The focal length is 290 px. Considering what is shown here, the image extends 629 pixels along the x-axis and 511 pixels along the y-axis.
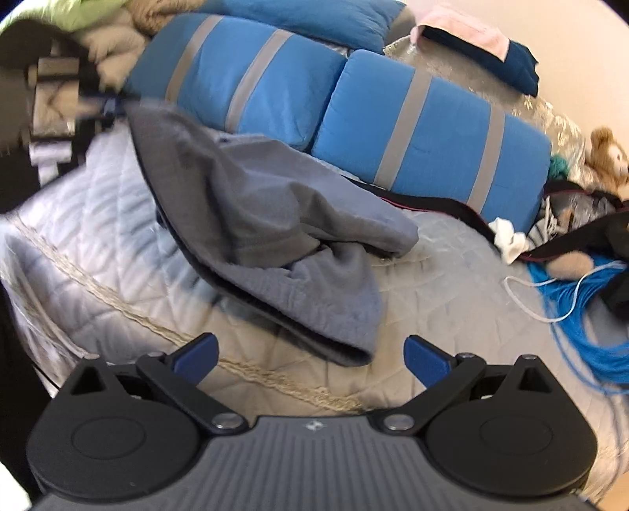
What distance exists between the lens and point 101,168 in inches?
9.11

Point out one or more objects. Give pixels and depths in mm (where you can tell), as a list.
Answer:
- teddy bear (607, 157)
- white cloth (509, 235): 520 mm
- pale quilted bedspread (98, 235): 188 mm
- blue cord coil (590, 314)

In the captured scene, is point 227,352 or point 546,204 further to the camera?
point 546,204

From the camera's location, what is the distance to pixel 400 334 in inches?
9.13

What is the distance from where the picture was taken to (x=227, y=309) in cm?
19.5

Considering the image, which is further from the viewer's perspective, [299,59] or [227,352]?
[299,59]

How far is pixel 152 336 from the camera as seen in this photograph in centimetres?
17.9

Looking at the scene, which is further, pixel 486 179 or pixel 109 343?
pixel 486 179

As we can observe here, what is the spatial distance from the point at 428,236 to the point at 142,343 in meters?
0.39

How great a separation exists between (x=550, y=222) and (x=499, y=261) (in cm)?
25.0

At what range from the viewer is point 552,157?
534mm

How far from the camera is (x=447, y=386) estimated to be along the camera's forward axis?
6.8 centimetres

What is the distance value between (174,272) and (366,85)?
1.985ft

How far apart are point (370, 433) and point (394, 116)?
66.4 centimetres

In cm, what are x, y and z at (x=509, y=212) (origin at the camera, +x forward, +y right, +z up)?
(58.0, 47.6, 13.2)

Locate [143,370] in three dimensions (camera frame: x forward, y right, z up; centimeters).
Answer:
(7.2, -5.0, -3.0)

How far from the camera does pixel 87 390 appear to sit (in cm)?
6.1

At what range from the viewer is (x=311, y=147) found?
2.135 ft
